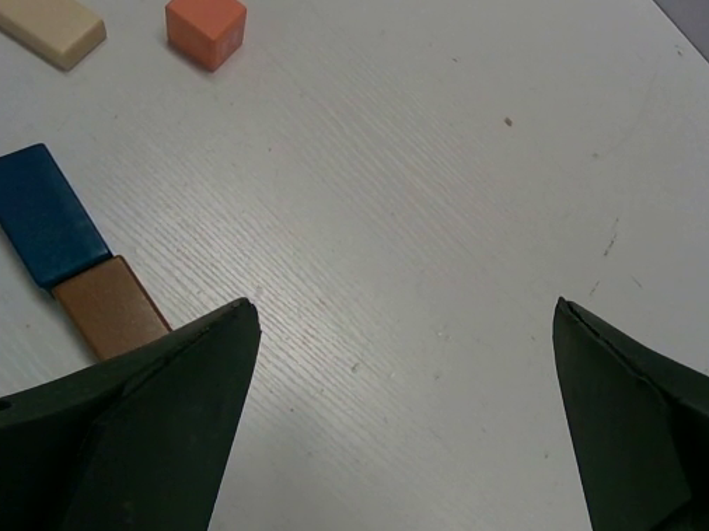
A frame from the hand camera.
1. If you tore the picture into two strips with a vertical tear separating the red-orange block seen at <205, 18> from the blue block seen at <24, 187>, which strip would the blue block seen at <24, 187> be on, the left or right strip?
Left.
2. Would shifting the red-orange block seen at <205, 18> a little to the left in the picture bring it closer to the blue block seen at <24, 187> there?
Yes.
